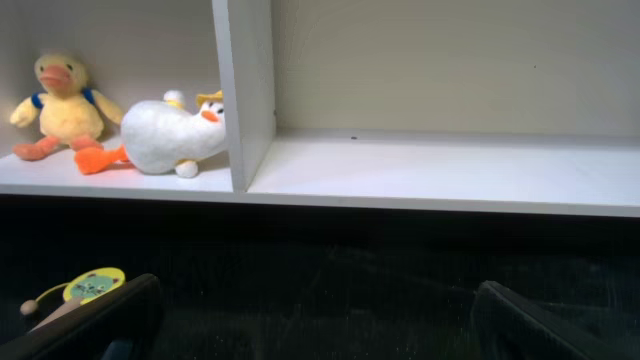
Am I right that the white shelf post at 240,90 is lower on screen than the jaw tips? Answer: no
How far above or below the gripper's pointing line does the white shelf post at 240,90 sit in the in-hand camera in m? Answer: 0.006m up
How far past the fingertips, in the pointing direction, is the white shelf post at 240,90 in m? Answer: 0.233m
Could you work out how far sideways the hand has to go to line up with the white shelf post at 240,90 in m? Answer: 0.077m left
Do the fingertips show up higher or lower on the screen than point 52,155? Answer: lower
